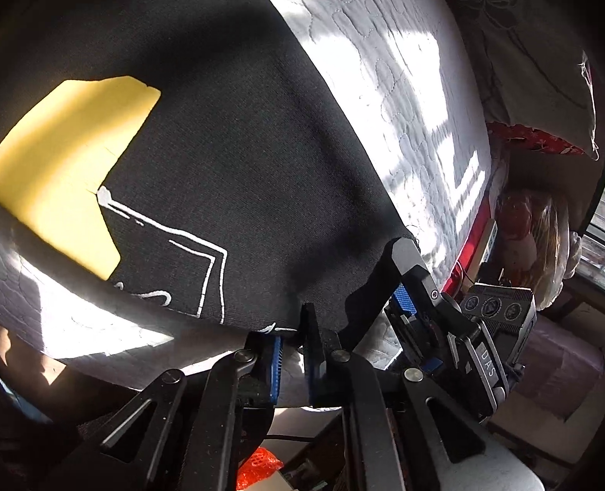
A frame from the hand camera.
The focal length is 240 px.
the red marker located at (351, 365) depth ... Not in this picture
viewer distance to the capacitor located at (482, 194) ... Not in view
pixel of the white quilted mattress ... (411, 112)
